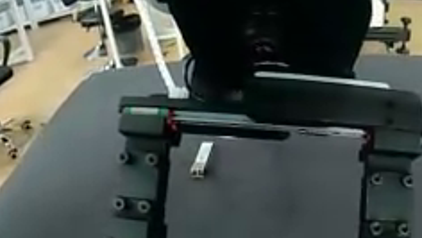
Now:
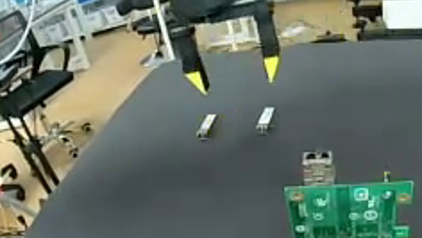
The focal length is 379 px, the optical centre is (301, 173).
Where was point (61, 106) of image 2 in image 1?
[2, 102]
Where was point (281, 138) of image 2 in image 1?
[219, 185]
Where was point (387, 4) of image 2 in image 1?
hidden
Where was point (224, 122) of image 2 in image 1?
hidden
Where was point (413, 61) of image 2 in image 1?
[376, 82]
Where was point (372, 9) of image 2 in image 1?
hidden
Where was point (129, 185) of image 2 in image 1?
out of view
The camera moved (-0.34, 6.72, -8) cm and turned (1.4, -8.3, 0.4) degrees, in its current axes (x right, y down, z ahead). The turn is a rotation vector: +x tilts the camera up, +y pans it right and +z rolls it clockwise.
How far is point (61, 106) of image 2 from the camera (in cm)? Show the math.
Same point in image 1: (2, 102)
Lens distortion: too large to triangulate
Depth: about 266.3 cm
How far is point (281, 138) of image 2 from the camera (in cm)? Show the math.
Same point in image 1: (219, 185)
Lens distortion: small
Without the rotation = (219, 185) rotated by (-1.4, 8.3, -0.4) degrees = (275, 194)
Disparity in y = 194 - 138 = 56 px
Pixels from centre = 194 - 173 = 21 px
Depth = (focal length * move down - pixels from centre * move ahead) / disparity = (379 * 6.72 - 21 * (-8)) / 56 = (2546.88 - (-168)) / 56 = 2714.88 / 56 = 48.5 cm
